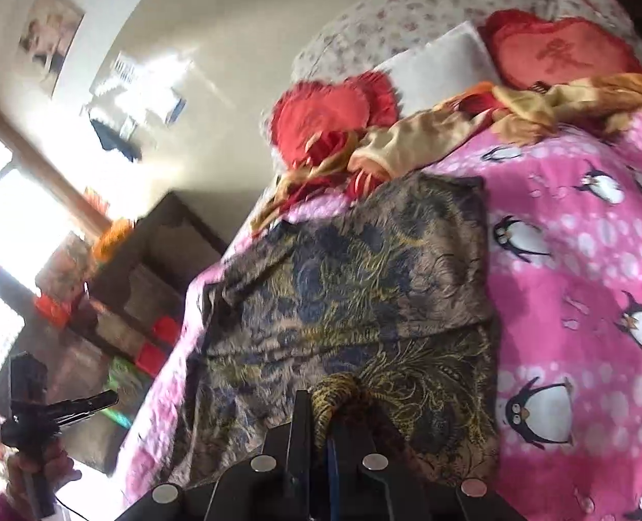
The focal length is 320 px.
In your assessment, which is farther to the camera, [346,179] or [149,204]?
[149,204]

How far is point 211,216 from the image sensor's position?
1.878 metres

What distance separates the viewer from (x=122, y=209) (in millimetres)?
1994

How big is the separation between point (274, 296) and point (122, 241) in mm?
1502

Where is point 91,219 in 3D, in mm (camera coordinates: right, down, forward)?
(-1766, -411, 1994)

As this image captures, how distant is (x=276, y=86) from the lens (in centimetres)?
119.9

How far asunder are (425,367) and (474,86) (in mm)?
422

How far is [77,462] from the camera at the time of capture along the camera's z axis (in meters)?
1.460

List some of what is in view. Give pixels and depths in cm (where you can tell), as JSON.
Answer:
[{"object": "pink penguin blanket", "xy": [614, 367]}, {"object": "dark wooden cabinet", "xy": [142, 285], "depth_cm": 220.1}]

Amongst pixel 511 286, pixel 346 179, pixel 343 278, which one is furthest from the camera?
pixel 346 179

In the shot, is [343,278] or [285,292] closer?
[343,278]

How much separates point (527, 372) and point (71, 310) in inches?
82.57

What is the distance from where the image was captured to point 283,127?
0.933 m

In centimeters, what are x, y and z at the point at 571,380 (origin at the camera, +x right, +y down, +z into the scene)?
(16.5, 6.8, 14.7)

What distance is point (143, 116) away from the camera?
4.643ft

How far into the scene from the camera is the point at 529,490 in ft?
0.396

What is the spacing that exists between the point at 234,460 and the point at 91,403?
19.3cm

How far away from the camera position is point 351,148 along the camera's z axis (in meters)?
0.480
